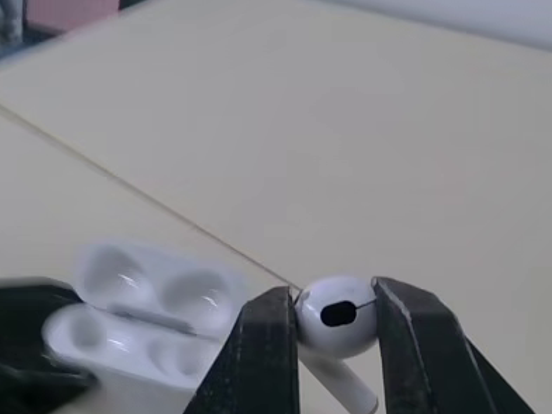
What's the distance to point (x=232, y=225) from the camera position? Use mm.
403mm.
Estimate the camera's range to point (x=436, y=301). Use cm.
8.4cm.
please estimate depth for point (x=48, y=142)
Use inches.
21.1in.
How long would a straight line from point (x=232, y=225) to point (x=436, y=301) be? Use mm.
324mm.
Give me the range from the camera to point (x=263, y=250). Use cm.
37.6cm.
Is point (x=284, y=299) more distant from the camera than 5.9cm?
Yep.
